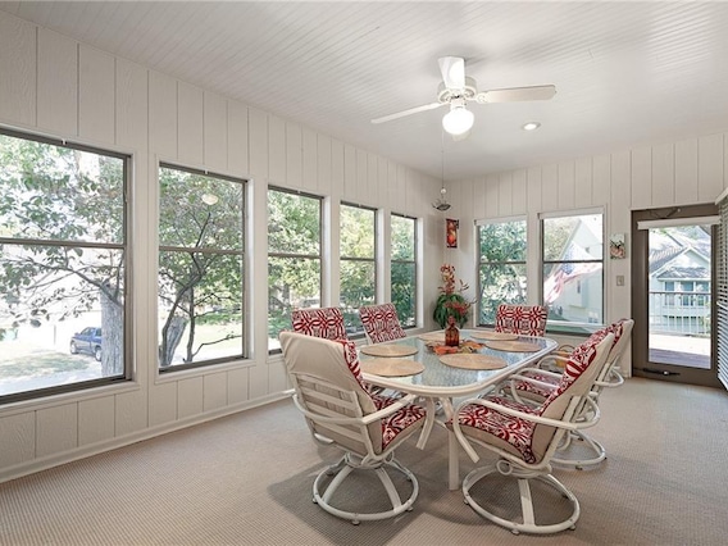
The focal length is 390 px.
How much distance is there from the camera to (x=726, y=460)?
8.41 ft

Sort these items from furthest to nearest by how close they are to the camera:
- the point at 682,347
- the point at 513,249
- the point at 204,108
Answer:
the point at 513,249
the point at 682,347
the point at 204,108

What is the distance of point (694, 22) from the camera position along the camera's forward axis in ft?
7.76

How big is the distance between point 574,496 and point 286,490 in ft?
5.35

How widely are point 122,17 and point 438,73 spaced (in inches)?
85.2

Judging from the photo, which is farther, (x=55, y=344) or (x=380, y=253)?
(x=380, y=253)

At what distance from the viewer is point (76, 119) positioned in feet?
9.24

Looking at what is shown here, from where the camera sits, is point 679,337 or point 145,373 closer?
point 145,373

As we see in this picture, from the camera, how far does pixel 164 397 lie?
3.25 m

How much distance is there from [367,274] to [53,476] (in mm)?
3575

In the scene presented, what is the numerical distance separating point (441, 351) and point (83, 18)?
3.17m

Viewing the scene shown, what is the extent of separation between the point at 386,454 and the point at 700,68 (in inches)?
140

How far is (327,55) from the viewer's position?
2.88 meters

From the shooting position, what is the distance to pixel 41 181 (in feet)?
9.07

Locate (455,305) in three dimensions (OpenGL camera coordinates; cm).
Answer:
(68, -24, -287)

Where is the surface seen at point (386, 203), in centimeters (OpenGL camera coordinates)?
(32, 95, -537)

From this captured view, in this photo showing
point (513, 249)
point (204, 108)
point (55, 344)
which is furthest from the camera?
point (513, 249)

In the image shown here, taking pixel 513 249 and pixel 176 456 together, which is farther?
pixel 513 249

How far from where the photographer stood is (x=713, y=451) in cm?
270

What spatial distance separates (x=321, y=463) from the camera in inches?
104

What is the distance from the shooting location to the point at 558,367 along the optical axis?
13.4 feet

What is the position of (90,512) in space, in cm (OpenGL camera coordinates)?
(-145, -127, -215)

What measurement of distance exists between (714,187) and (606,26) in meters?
3.10
